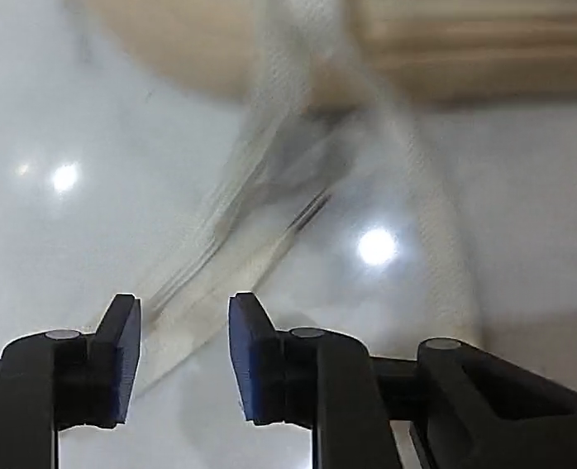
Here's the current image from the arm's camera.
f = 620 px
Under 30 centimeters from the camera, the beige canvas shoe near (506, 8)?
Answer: Yes
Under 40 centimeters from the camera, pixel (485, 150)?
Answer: Yes
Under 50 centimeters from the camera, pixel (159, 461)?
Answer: Yes
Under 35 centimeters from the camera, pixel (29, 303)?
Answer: Yes
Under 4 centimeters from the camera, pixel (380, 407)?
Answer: No
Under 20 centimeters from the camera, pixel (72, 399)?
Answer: Yes
